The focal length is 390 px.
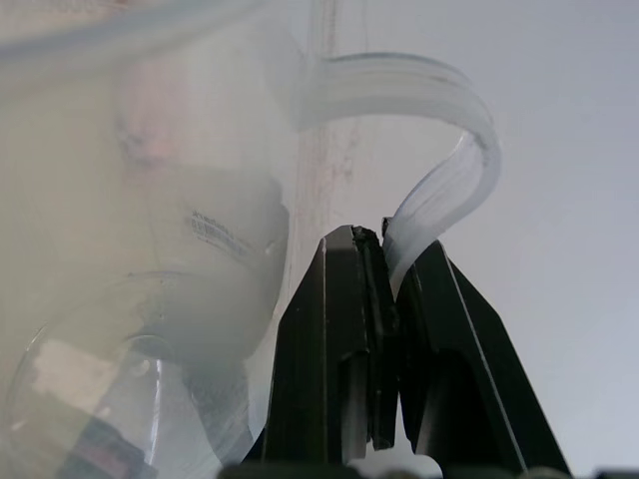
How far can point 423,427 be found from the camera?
0.061 meters

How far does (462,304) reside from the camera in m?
0.061

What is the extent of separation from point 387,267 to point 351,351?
0.019m

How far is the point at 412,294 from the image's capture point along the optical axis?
6.3cm

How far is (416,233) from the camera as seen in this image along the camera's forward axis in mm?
70

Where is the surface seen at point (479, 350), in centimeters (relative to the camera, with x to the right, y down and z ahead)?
(2.3, 1.7, 5.6)

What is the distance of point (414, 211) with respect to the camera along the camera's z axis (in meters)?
0.073

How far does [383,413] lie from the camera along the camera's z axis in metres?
0.063

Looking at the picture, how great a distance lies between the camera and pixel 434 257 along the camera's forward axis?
0.067 metres

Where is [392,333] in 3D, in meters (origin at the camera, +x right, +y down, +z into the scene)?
(0.011, 0.015, 0.059)

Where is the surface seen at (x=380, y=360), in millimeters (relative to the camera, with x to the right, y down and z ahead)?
(10, 19, 59)

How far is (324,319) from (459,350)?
0.020 meters

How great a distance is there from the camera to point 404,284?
65mm

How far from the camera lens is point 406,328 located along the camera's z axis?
6.2 cm
